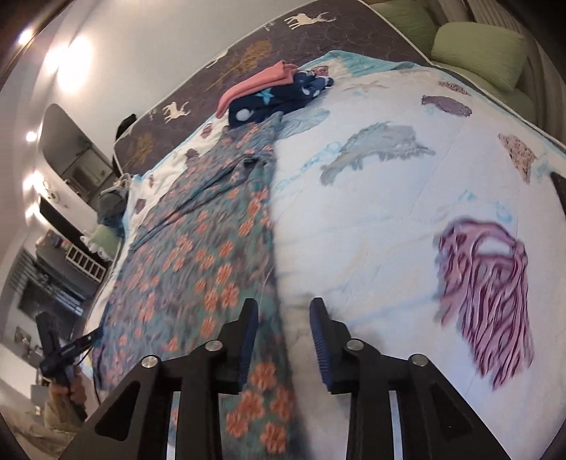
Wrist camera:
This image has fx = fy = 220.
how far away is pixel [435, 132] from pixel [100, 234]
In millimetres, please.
The distance is about 1703 millimetres.
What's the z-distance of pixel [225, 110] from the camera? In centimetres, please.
39.4 centimetres from the camera.
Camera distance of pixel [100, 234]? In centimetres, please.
Somewhere near 109.6 centimetres.
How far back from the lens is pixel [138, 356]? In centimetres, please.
I'd estimate 18.8 centimetres.
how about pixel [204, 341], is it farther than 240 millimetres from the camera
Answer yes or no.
no
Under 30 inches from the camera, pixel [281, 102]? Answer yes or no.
yes
